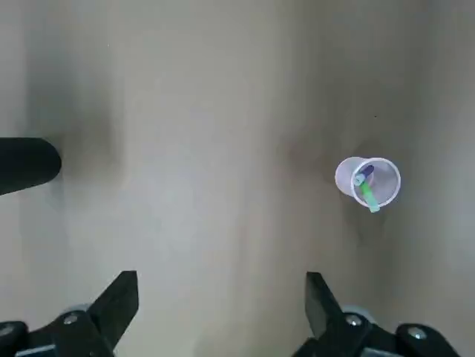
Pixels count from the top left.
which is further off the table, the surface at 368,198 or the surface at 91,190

surface at 368,198

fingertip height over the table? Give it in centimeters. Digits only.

45.1

